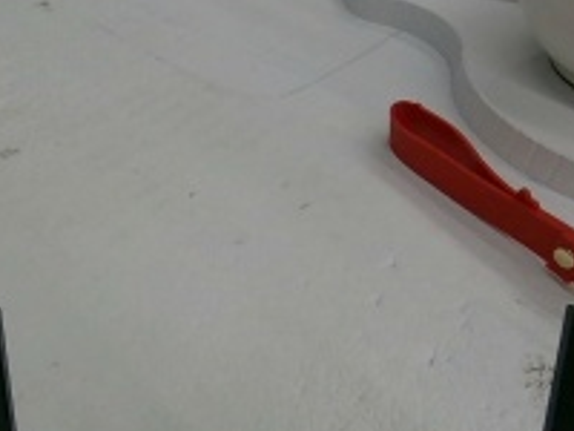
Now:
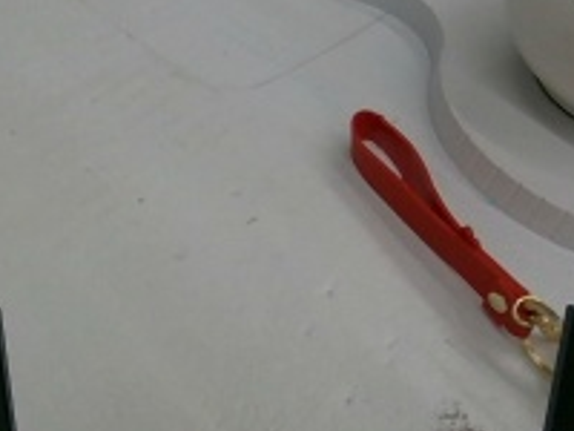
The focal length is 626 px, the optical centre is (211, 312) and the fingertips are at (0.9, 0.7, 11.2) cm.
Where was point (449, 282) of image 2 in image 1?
[507, 249]
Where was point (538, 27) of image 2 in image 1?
[557, 11]
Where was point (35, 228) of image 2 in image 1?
[91, 224]
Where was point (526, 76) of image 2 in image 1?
[546, 69]
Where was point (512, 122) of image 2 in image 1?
[541, 106]
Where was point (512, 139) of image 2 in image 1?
[545, 120]
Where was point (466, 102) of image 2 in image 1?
[494, 92]
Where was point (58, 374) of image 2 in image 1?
[131, 354]
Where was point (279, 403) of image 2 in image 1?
[363, 366]
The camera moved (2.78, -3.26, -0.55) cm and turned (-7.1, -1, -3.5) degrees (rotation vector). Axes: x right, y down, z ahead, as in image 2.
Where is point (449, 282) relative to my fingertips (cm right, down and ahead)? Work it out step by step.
Match in image 1: (507, 249)
Lens distortion: small
Without the rotation = (507, 249) rotated by (7.1, 1, 3.5) degrees = (532, 188)
Disparity in y = 188 - 282 = -94 px
Pixels from centre = 188 - 312 = -124 px
Depth = (focal length · move down - pixels from centre · move ahead) / disparity = (626 · (-3.26) - (-124) · (-0.55)) / (-94) = (-2040.76 - 68.2) / (-94) = -2108.96 / (-94) = 22.4 cm
Right of the camera = (x - centre x) · depth / focal length = (449 - 211) · 22.4 / 626 = 8.5 cm
Down from the camera = (y - centre y) · depth / focal length = (282 - 312) · 22.4 / 626 = -1.1 cm
From the fingertips = (right, down, depth) - fingertips = (8.5, -1.1, 22.4) - (0.9, 0.7, 11.2) = (7.6, -1.8, 11.2) cm
Would closing now pinch that exact spot? no
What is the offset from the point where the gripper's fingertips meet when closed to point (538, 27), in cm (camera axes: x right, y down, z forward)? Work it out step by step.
Match in image 1: (557, 11)
Lens distortion: small
Without the rotation = (557, 11) rotated by (7.1, 1, 3.5) degrees = (618, -70)
Disparity in y = -70 - 27 = -97 px
Pixels from centre = -70 - 312 = -382 px
Depth = (focal length · move down - pixels from centre · move ahead) / disparity = (626 · (-3.26) - (-382) · (-0.55)) / (-97) = (-2040.76 - 210.1) / (-97) = -2250.86 / (-97) = 23.2 cm
Right of the camera ≈ 12.2 cm
Down from the camera ≈ -10.7 cm
From the fingertips = (right, down, depth) - fingertips = (12.2, -10.7, 23.2) - (0.9, 0.7, 11.2) = (11.3, -11.4, 12.0) cm
Would closing now pinch that exact spot? no
